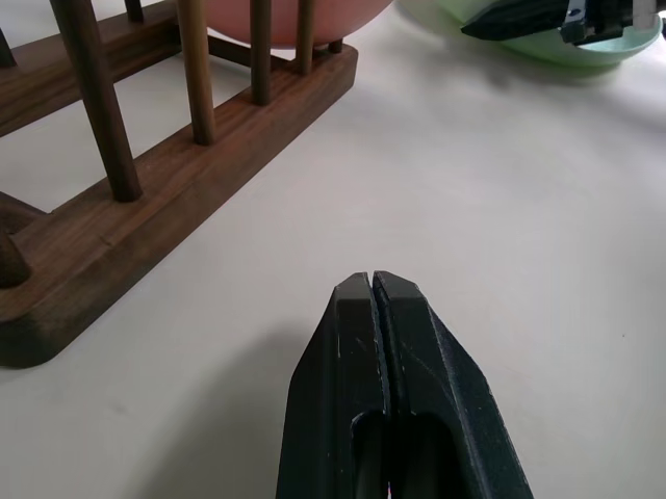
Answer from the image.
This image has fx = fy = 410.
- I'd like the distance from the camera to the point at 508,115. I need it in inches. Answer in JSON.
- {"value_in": 9.5}
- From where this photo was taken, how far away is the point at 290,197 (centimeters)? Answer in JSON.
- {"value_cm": 16.7}
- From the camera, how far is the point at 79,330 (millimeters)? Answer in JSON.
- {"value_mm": 111}
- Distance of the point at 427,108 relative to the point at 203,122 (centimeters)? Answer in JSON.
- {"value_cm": 14.2}
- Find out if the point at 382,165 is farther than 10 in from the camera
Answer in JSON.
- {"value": false}
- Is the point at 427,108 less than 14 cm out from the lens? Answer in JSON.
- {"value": false}
